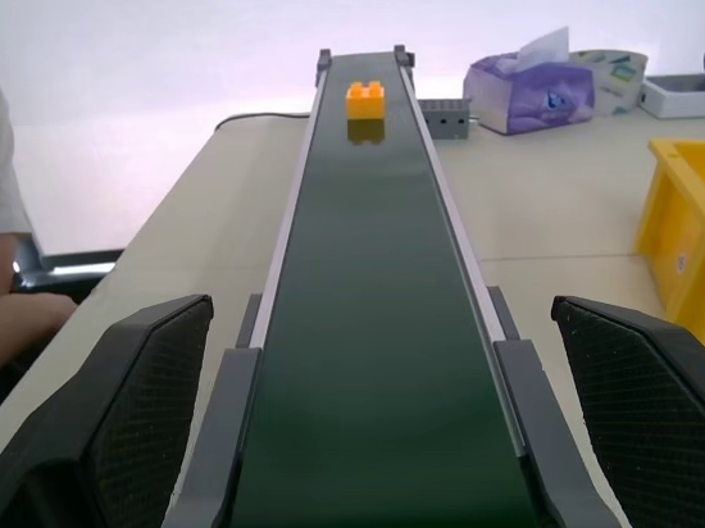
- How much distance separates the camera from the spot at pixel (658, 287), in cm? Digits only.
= 32.5
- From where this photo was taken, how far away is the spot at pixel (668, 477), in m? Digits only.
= 0.071
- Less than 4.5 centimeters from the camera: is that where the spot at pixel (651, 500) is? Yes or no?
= no
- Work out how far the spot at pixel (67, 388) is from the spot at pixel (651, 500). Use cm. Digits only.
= 8.4
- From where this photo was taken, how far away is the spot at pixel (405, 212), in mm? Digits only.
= 270
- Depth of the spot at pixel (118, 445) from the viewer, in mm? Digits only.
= 62
